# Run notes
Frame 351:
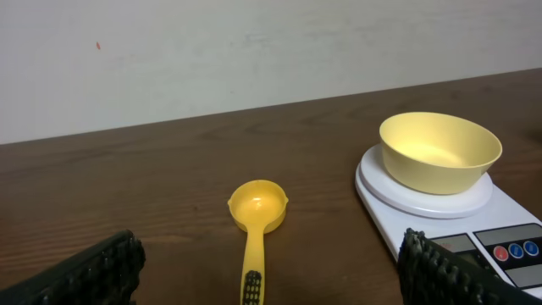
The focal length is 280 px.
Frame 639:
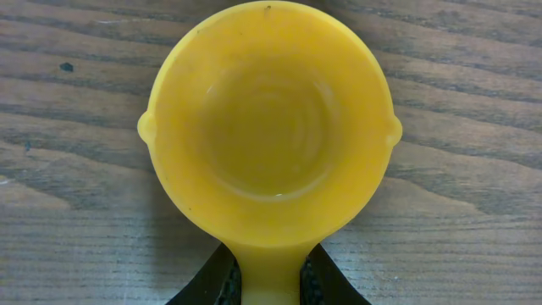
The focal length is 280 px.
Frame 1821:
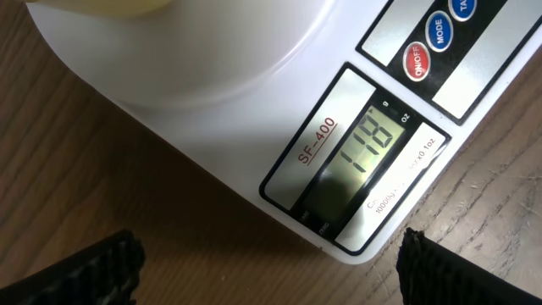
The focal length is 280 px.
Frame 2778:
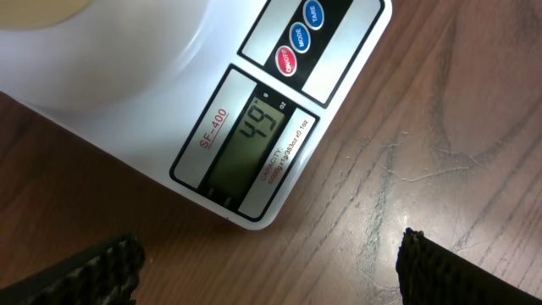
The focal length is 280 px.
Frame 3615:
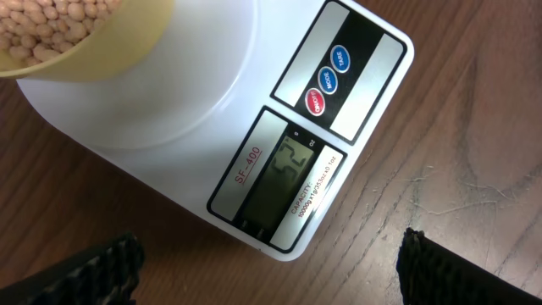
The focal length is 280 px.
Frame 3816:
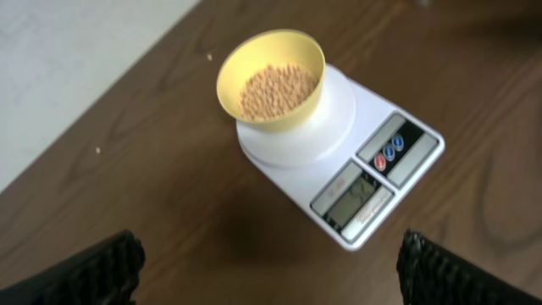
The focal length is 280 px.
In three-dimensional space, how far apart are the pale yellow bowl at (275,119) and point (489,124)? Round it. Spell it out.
Nine inches.
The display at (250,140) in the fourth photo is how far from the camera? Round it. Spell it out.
Six inches.
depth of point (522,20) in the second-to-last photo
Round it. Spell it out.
Seven inches.
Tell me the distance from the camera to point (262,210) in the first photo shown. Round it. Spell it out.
Thirteen inches.
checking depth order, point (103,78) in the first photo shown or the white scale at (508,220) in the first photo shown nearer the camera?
The white scale at (508,220) in the first photo shown.
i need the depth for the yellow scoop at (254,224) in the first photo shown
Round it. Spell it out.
Twelve inches.
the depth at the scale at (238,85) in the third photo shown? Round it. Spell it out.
Four inches.
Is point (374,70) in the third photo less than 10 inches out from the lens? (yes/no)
Yes.
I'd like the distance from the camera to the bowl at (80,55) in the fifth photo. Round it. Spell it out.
Four inches.
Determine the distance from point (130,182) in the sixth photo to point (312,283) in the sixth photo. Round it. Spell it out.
Eleven inches.
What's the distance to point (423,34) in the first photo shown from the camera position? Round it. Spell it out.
Twenty-four inches.
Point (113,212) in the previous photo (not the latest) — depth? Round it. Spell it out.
Seven inches.
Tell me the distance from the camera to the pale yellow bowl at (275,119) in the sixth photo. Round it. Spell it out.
Ten inches.
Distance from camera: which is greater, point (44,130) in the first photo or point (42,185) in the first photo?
Point (44,130) in the first photo.
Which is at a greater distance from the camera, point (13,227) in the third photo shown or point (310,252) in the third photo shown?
Point (13,227) in the third photo shown.
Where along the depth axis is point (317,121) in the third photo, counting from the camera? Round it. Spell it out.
Five inches.
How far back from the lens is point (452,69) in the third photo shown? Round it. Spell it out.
Four inches.
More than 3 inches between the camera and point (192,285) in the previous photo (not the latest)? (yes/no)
Yes.
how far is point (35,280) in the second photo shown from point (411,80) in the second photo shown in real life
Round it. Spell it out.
Seven inches.
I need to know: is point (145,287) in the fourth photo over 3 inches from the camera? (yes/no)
Yes.
